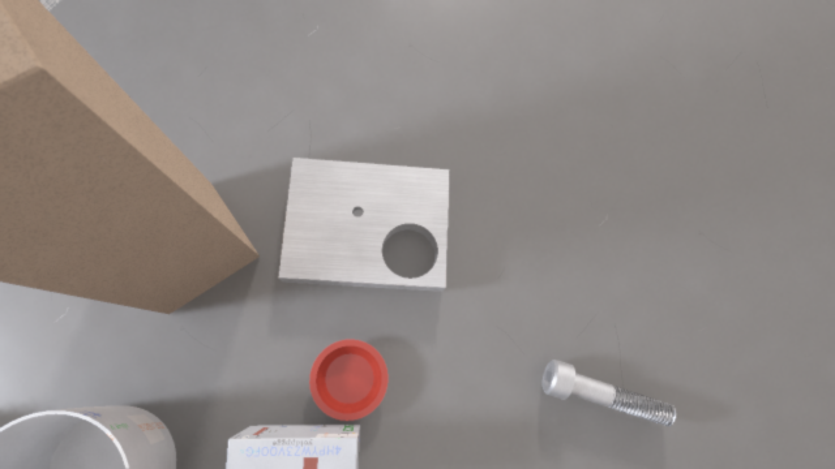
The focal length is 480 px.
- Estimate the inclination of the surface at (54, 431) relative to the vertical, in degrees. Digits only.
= 5
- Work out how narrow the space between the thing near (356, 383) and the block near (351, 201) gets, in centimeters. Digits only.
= 3.8
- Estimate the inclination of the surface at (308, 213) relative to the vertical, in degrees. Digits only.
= 90
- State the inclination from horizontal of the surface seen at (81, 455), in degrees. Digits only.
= 0
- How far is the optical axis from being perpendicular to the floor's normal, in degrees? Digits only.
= 75
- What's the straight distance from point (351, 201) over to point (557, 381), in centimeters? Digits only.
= 19.0
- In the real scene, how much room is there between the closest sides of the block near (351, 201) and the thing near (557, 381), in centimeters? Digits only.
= 9.1
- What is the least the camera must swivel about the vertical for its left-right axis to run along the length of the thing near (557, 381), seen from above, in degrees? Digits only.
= 18
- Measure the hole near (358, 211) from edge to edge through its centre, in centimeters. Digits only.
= 0.8
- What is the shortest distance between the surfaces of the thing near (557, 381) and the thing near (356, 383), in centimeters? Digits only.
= 11.0
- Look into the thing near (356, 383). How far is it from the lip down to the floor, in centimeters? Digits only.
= 1.0
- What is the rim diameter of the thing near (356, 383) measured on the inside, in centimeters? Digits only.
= 4.4
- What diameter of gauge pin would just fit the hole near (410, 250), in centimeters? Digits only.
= 4.0
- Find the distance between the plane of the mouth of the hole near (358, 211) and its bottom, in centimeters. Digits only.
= 0.8
